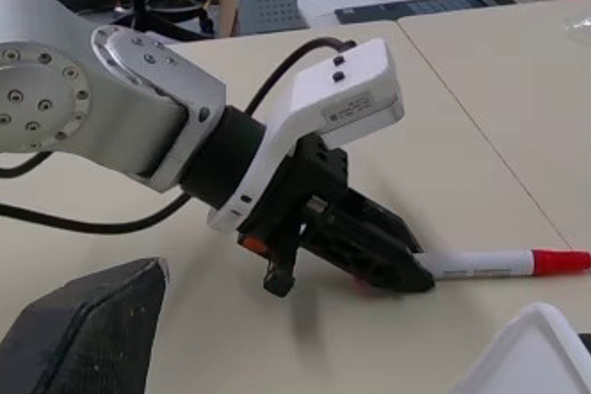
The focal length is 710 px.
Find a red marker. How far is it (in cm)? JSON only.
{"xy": [517, 262], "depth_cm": 38.1}
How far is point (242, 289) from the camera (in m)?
0.378
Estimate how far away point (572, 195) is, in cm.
44.4
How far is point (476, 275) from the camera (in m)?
0.384
